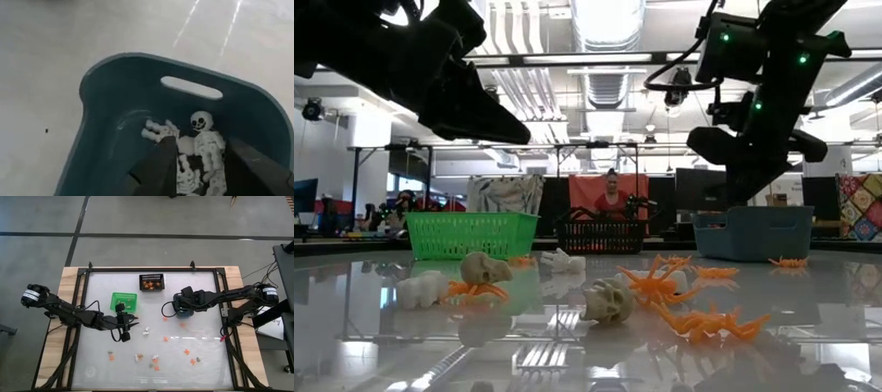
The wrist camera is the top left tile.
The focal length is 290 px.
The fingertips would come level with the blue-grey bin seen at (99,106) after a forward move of 0.047 m.
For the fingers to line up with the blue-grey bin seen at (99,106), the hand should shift 0.054 m left.
